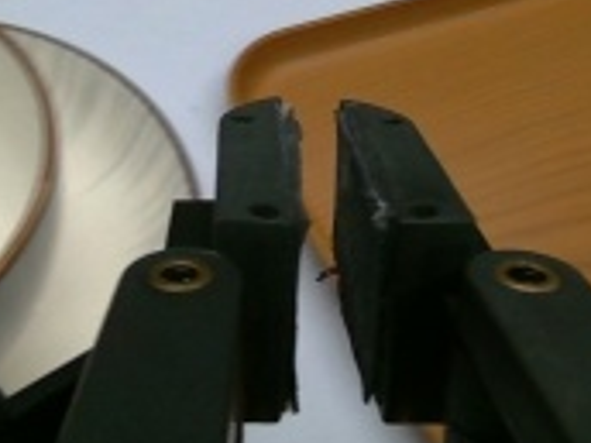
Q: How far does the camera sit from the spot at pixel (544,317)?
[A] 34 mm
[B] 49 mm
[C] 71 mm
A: [C] 71 mm
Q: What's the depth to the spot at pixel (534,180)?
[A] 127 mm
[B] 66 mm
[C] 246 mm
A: [C] 246 mm
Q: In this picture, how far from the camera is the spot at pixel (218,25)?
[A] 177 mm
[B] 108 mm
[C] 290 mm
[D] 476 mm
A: [C] 290 mm
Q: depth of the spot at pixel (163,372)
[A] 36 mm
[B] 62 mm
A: [B] 62 mm
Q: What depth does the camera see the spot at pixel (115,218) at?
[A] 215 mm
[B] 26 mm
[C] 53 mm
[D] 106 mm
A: [A] 215 mm
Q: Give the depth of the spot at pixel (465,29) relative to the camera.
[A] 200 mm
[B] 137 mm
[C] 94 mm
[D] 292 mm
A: [D] 292 mm
